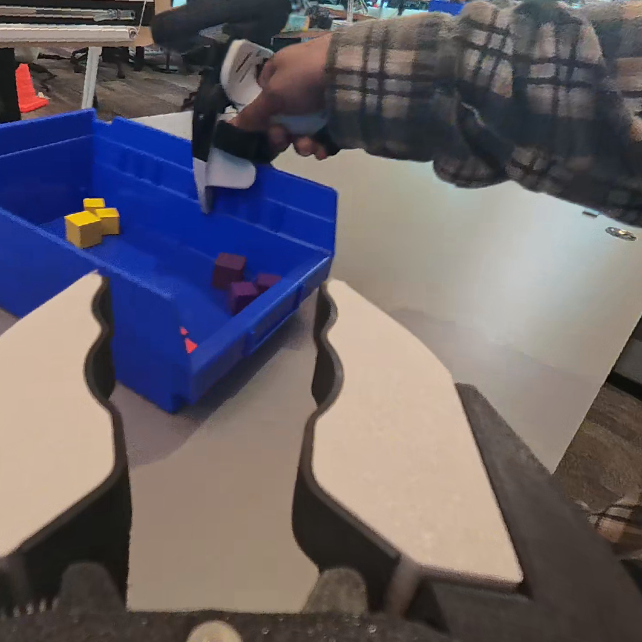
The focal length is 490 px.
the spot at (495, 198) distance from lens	79.4 centimetres
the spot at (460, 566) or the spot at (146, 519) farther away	the spot at (146, 519)
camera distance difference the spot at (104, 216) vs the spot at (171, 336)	17.9 centimetres
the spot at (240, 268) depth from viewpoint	41.8 centimetres
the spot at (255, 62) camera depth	39.6 centimetres
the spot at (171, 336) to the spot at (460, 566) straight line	22.1 centimetres
